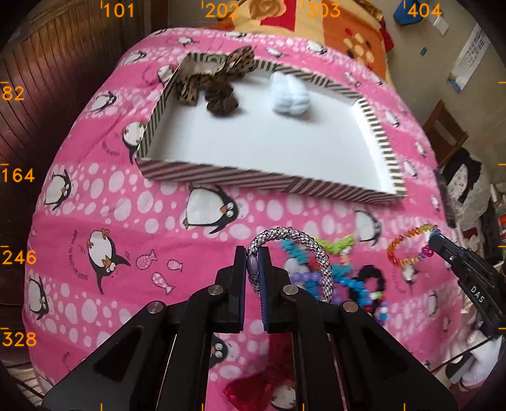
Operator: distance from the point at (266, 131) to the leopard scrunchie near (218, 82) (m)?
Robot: 0.095
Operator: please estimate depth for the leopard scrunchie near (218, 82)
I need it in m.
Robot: 0.220
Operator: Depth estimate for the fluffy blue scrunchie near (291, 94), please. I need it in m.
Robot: 0.229
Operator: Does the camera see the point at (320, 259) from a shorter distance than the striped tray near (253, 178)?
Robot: Yes.
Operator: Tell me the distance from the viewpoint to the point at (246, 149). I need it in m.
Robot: 0.216
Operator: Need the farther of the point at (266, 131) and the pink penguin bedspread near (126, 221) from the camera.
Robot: point at (266, 131)
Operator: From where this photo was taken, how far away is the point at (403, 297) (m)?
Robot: 0.190
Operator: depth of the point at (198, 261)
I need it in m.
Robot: 0.162
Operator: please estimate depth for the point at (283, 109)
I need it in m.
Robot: 0.241
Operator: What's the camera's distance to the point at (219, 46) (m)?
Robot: 0.292
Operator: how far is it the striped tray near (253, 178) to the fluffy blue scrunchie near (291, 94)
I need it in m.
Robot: 0.147
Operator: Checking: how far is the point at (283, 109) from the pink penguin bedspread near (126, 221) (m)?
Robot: 0.235
